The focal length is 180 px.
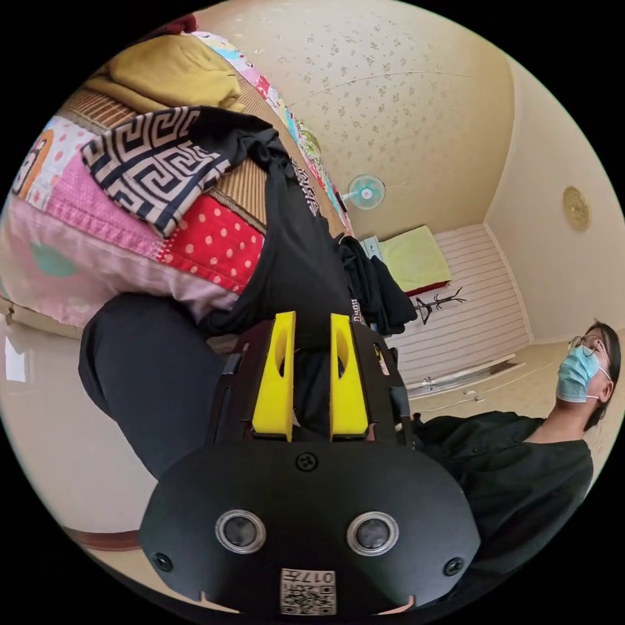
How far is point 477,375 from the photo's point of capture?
5.779 feet

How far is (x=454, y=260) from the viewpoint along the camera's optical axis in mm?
2630

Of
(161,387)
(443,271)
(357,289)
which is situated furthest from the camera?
(443,271)

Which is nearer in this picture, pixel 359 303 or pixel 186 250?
pixel 186 250

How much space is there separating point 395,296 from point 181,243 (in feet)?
3.483

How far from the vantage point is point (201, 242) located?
0.544ft

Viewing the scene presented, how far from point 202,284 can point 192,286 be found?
12 millimetres

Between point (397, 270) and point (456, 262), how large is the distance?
1210 millimetres

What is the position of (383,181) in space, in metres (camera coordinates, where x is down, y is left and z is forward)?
(-1.716, -0.834, 1.828)

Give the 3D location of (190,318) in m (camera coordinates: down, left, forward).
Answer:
(-0.001, 0.184, 0.232)

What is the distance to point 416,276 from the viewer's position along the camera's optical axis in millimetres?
2572

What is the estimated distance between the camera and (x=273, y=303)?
11.72 inches

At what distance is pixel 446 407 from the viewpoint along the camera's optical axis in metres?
1.303

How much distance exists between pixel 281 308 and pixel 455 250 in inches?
144.69

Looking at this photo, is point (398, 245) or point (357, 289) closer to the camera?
point (357, 289)

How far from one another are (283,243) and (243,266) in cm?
9.4

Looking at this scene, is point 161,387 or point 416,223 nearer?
point 161,387

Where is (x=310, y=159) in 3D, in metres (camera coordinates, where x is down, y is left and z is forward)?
(-1.194, 0.041, 1.068)

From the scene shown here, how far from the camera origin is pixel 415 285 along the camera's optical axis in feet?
8.414

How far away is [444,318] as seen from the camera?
259.1 centimetres

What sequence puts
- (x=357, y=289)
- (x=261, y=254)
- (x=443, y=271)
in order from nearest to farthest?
(x=261, y=254), (x=357, y=289), (x=443, y=271)

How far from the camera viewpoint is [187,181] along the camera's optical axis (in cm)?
12.3

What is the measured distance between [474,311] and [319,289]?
3289 millimetres
